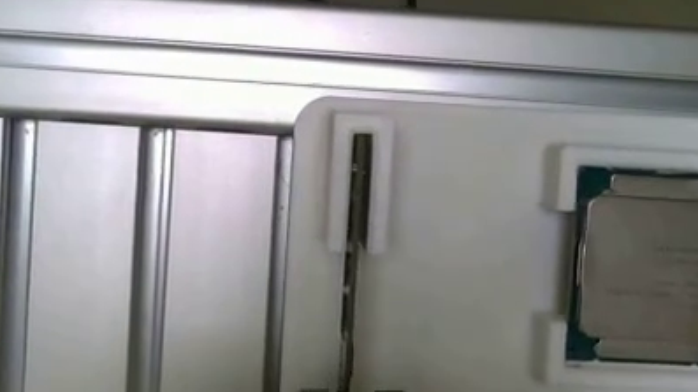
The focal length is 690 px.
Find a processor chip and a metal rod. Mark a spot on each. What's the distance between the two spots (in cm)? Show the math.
Processor chip: pixel (658, 241), depth: about 18.1 cm
Metal rod: pixel (20, 132), depth: about 19.8 cm
Offset in the image plane: about 17.7 cm
Depth offset = 19.8 - 18.1 = 1.7 cm
Straight-line distance = sqrt(offset in the image plane^2 + depth offset^2) = sqrt(17.7^2 + 1.7^2) = 17.8 cm
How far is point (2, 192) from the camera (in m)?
0.198
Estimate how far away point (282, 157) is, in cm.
20.0
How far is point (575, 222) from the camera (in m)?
0.185
